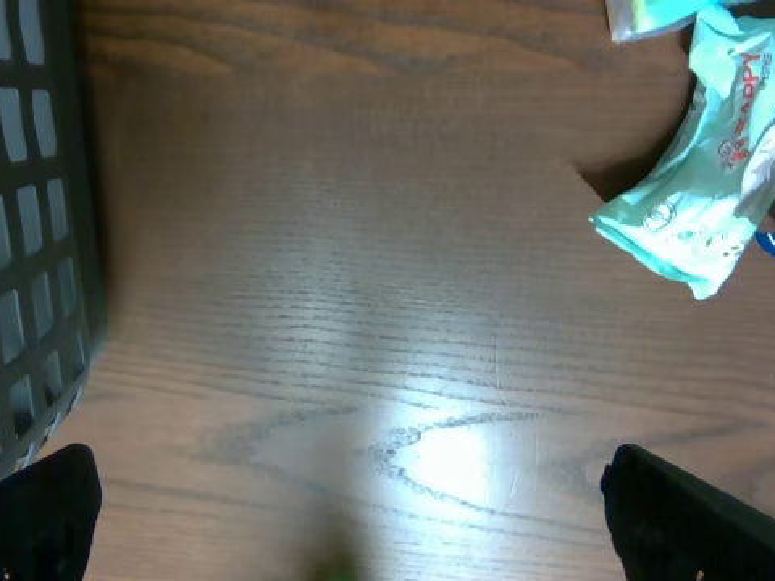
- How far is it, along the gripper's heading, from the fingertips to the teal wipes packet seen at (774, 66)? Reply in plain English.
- The gripper's remaining advance to be level with the teal wipes packet seen at (774, 66) is 0.144 meters.
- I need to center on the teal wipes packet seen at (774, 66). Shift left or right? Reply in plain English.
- With the gripper as reference, the teal wipes packet seen at (774, 66) sits to the right.
